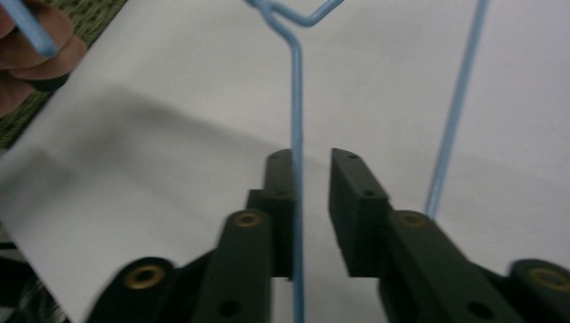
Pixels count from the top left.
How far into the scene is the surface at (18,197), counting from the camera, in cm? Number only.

26.5

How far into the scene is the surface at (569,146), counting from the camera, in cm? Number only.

13.9

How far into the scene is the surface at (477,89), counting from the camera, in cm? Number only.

16.3

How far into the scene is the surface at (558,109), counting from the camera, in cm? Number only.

14.6

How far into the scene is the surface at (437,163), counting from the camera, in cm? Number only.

15.6

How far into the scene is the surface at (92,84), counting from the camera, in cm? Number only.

28.9

